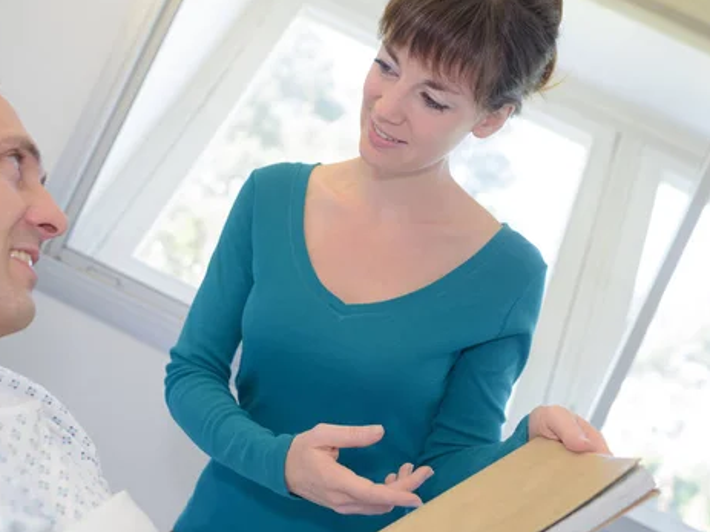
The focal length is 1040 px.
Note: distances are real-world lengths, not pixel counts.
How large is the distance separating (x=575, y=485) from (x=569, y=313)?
1411 mm

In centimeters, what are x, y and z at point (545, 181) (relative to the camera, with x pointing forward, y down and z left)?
(239, -19, -43)

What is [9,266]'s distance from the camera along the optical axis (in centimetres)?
107

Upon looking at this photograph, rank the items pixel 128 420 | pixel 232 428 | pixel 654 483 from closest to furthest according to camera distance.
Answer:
pixel 654 483 < pixel 232 428 < pixel 128 420

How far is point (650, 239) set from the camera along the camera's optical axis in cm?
232

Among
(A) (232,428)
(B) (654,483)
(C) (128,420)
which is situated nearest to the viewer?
(B) (654,483)

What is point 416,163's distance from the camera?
128 cm

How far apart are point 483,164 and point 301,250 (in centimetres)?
114

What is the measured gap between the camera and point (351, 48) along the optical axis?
2.42 m

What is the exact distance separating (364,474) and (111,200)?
124 centimetres

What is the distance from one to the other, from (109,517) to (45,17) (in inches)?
58.1

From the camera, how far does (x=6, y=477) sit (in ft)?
3.11

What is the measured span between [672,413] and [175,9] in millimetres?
1367

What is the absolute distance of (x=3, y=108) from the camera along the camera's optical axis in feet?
3.72

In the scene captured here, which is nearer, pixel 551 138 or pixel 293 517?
pixel 293 517

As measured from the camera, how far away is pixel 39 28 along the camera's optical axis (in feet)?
7.11

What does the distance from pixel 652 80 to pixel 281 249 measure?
131cm

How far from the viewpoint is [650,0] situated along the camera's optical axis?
222 cm

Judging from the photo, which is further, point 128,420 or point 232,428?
point 128,420

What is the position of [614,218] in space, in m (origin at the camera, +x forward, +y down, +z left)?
(2.36, -0.11, -0.58)

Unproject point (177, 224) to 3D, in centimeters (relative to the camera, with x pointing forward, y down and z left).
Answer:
(236, -9, 41)

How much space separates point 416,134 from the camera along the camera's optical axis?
1228 mm

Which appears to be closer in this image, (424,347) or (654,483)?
(654,483)
